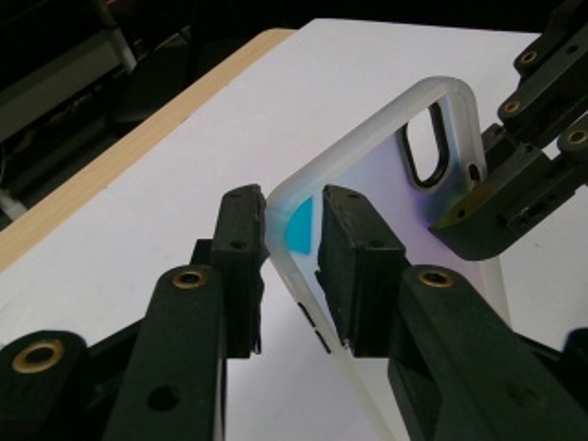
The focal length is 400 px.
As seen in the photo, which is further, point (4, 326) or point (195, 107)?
point (195, 107)

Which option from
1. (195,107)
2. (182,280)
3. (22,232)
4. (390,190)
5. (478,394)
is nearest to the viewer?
(478,394)

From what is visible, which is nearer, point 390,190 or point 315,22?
point 390,190

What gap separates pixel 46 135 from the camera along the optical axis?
1814 mm

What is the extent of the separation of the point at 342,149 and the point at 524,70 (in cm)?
8.9

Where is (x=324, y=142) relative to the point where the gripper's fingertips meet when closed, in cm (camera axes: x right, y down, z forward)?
(2.7, -7.9, 28.2)

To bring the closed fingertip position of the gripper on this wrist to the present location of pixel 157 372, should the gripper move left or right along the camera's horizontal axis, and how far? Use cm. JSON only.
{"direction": "left", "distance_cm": 2.0}

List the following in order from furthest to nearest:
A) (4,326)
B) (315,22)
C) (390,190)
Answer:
(315,22), (4,326), (390,190)

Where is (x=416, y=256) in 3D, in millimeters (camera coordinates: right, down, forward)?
(42, 13, 143)

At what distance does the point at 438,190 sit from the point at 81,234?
0.350 m

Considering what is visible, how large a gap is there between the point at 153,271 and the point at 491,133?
27.1cm

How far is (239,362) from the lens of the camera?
26.0 centimetres

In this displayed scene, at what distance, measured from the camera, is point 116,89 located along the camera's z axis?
196.1cm

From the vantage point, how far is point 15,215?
1.419 meters

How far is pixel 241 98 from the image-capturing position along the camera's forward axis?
1.568 feet

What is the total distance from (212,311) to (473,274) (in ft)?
0.398

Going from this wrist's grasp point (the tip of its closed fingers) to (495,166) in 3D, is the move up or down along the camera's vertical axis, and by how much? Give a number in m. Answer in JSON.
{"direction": "up", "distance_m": 0.020}

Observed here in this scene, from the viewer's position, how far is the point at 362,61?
18.91 inches

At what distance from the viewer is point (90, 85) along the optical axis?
1.901 m

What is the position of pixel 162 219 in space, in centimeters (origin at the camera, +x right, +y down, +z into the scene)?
(-12.3, -0.1, 36.5)

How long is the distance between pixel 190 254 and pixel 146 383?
28.8 cm

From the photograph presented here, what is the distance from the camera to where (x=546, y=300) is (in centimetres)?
25.3

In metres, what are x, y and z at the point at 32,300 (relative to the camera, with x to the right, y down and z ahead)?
(-0.228, 0.070, 0.329)

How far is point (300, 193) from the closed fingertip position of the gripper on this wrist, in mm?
13

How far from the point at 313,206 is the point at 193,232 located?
26.0 cm

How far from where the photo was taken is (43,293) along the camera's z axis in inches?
13.08

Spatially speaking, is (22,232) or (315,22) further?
(315,22)
